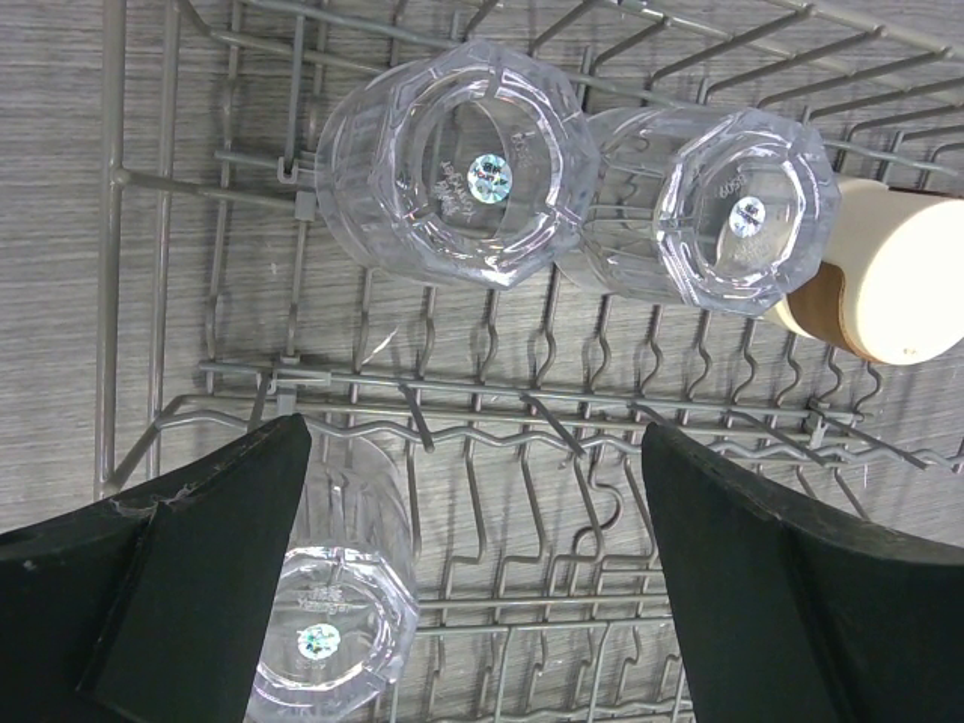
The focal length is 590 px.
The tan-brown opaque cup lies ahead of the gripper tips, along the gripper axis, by 7cm.
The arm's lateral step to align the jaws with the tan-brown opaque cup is 15cm to the right.
